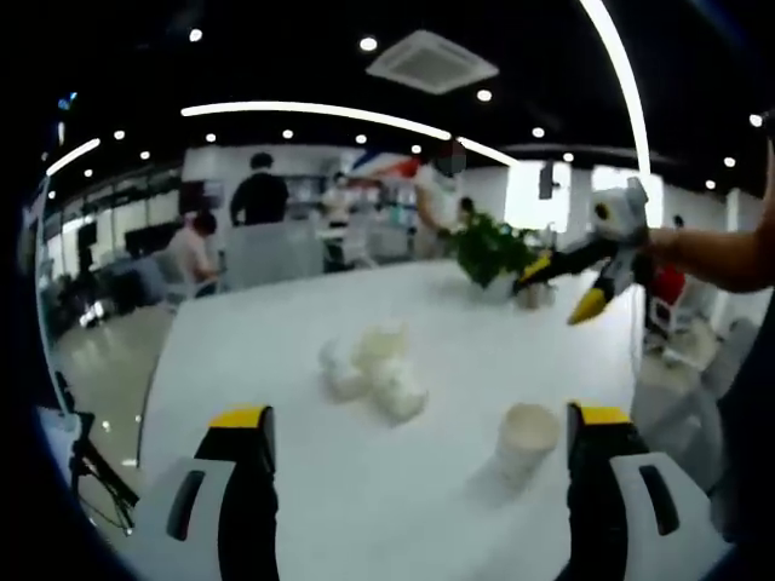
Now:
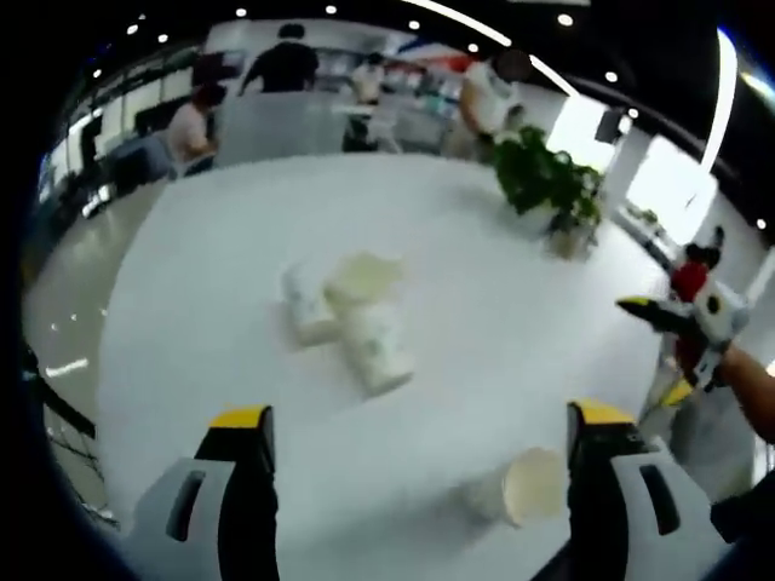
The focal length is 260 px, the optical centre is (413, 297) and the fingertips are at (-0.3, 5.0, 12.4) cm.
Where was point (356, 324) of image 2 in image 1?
[379, 372]
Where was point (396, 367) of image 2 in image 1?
[414, 390]
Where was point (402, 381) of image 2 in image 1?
[421, 408]
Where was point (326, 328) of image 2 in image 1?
[357, 382]
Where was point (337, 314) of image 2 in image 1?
[363, 370]
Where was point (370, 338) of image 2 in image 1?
[390, 378]
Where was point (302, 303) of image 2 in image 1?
[337, 367]
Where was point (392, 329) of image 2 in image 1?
[406, 369]
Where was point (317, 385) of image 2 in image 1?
[357, 422]
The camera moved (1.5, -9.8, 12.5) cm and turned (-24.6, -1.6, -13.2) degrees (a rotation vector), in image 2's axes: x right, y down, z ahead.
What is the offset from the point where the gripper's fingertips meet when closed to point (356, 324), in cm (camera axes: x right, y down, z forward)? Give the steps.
Same point in image 1: (379, 372)
Lens distortion: small
Corrected for the turn = (379, 372) rotated by (24.6, 1.6, 13.2) degrees = (384, 250)
Shift in y = 250 − 324 = -74 px
Pixels from centre = 250 − 297 = -47 px
Depth = (focal length × move down − pixels from centre × move ahead) ÷ shift = (260 × (-9.8) − (-47) × 12.5) ÷ (-74) = (-2548 − (-587.5)) ÷ (-74) = -1960.5 ÷ (-74) = 26.5 cm
Right of the camera ≈ -6.0 cm
Down from the camera ≈ 2.8 cm
Offset = (right, down, depth) − fingertips = (-6.0, 2.8, 26.5) − (-0.3, 5.0, 12.4) = (-5.7, -2.2, 14.1) cm
Would the fingertips close on that exact spot? no
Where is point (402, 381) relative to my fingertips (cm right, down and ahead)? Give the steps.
Same point in image 1: (421, 408)
Lens distortion: small
Corrected for the turn = (421, 408) rotated by (24.6, 1.6, 13.2) degrees = (416, 291)
Shift in y = 291 − 381 = -90 px
Pixels from centre = 291 − 297 = -6 px
Depth = (focal length × move down − pixels from centre × move ahead) ÷ shift = (260 × (-9.8) − (-6) × 12.5) ÷ (-90) = (-2548 − (-75)) ÷ (-90) = -2473 ÷ (-90) = 27.5 cm
Right of the camera ≈ -1.2 cm
Down from the camera ≈ 9.3 cm
Offset = (right, down, depth) − fingertips = (-1.2, 9.3, 27.5) − (-0.3, 5.0, 12.4) = (-0.9, 4.3, 15.1) cm
Would the fingertips close on that exact spot? no
